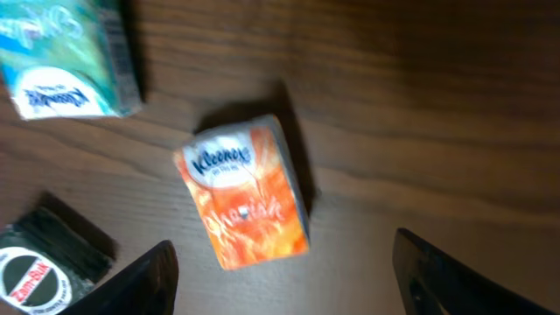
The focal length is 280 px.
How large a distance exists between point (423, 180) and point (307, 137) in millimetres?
71

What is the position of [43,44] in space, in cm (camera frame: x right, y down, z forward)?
(-10.2, -4.9, 12.2)

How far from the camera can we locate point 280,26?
0.463ft

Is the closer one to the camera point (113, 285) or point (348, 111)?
point (113, 285)

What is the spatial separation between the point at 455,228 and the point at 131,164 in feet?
0.659

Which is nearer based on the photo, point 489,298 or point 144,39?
point 489,298

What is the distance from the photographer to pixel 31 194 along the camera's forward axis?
0.188 metres

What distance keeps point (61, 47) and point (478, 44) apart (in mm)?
192

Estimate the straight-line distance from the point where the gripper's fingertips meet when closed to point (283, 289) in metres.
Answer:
0.116

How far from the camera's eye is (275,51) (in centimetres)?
14.5

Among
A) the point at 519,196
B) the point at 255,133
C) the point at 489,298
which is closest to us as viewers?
the point at 489,298

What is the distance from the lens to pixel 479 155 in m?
0.154

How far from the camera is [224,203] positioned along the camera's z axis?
14.2 cm

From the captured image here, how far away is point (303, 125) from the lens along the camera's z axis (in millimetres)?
157

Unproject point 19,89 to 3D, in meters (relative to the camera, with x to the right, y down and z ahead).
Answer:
(-0.119, -0.031, 0.130)

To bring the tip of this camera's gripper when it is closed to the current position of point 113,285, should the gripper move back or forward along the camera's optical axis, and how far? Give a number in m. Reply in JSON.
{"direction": "back", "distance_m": 0.030}

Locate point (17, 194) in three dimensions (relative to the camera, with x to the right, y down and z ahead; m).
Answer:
(-0.175, 0.026, 0.189)

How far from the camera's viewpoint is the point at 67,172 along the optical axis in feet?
0.590

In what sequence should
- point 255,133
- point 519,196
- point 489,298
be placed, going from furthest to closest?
point 519,196 → point 255,133 → point 489,298

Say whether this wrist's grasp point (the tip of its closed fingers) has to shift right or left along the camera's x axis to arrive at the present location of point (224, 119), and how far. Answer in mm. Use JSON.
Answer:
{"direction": "left", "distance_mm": 29}

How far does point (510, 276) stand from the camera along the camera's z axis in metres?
0.177

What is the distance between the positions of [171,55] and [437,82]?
5.47 inches

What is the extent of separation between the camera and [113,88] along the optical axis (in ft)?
0.439

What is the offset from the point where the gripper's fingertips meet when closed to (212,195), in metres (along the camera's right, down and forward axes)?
(-0.032, -0.015, 0.047)

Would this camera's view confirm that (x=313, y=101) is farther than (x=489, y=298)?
Yes

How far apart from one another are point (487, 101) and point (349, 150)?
0.074m

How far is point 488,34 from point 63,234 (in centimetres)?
27.1
